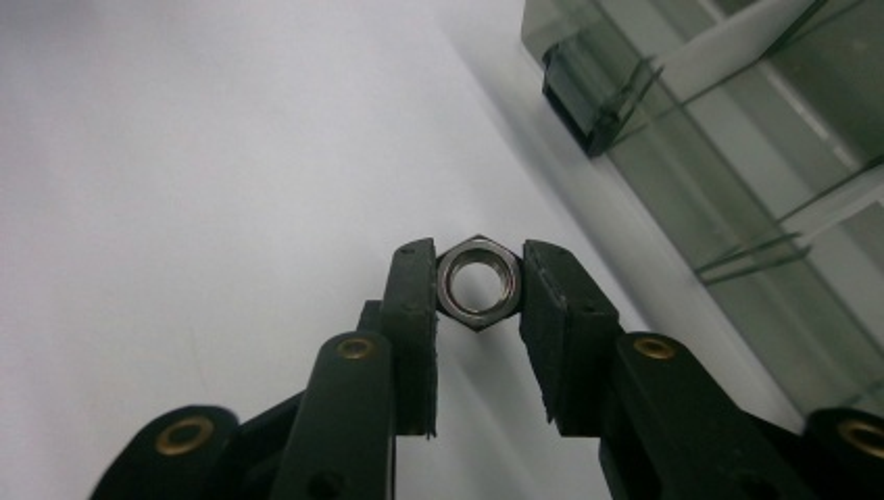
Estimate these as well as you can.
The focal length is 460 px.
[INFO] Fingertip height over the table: 2.2cm
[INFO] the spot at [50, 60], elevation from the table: 0.0cm
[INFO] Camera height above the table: 13.3cm
